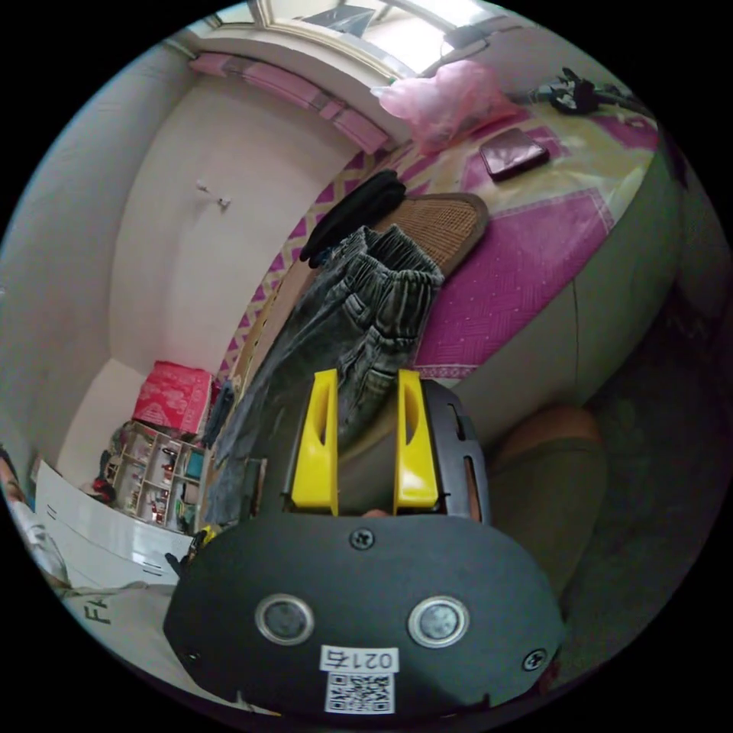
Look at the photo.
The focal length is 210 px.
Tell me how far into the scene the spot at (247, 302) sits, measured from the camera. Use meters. 2.286
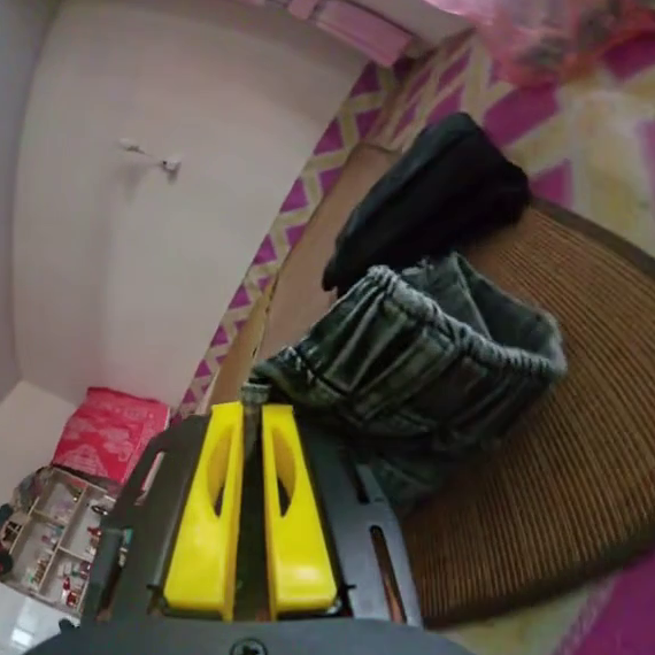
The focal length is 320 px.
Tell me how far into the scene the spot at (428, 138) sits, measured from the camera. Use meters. 0.496
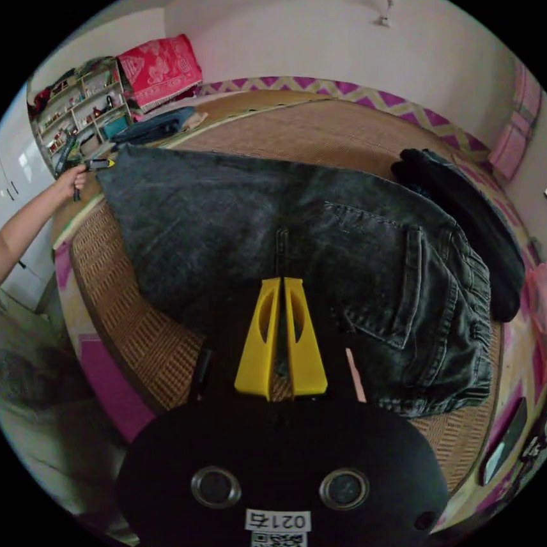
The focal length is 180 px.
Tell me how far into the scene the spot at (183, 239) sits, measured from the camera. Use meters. 0.257
